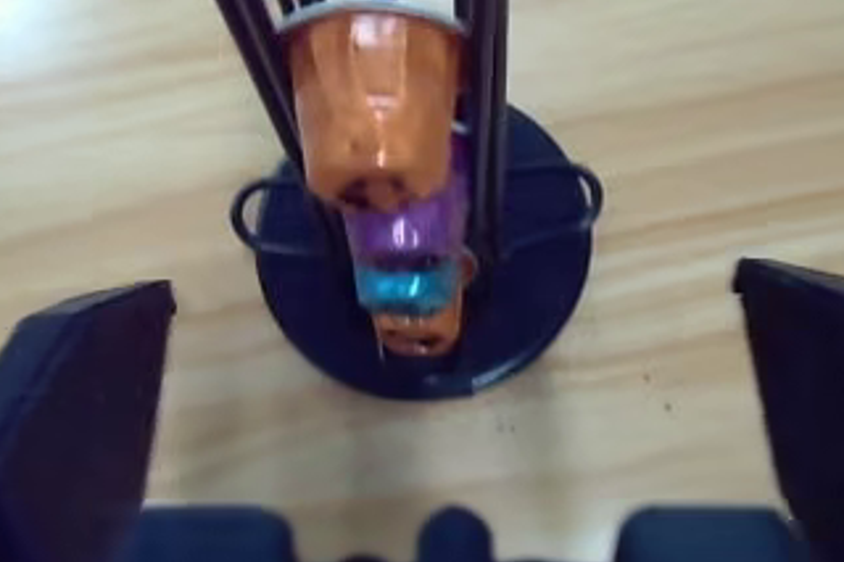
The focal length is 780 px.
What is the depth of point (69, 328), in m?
0.09
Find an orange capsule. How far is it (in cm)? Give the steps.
Location: (373, 64)
Edges: (371, 1), (371, 209)
Size in the image = 209 - 1 = 208 px
Real size ≈ 3.2 cm
Depth = focal length · real size / size in the image = 780 · 3.2 / 208 = 12.0 cm
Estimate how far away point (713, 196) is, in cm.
26.6
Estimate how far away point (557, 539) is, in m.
0.23
